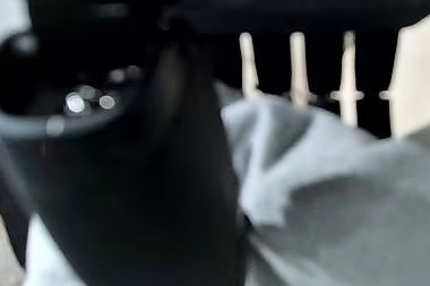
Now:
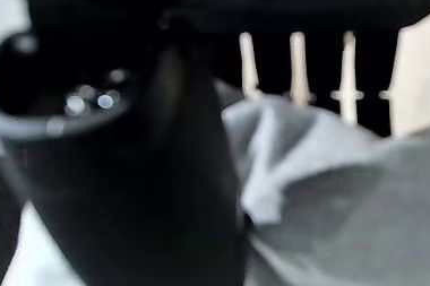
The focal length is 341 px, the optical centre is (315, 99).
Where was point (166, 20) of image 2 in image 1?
on the gripper
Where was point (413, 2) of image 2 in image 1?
on the gripper
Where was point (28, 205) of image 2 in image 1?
on the gripper
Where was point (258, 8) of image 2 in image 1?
on the gripper
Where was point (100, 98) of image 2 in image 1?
on the gripper
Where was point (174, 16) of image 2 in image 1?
on the gripper
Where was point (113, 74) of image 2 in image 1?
on the gripper
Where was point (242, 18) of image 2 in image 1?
on the gripper
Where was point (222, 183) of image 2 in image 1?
on the gripper
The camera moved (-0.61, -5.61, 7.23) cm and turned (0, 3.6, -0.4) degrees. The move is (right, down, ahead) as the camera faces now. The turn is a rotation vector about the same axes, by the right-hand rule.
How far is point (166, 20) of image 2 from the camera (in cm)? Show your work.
In image 1: it moves with the camera, so can't triangulate
Depth ≈ 6.8 cm
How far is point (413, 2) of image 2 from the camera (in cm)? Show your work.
In image 1: it moves with the camera, so can't triangulate
Depth ≈ 7.0 cm
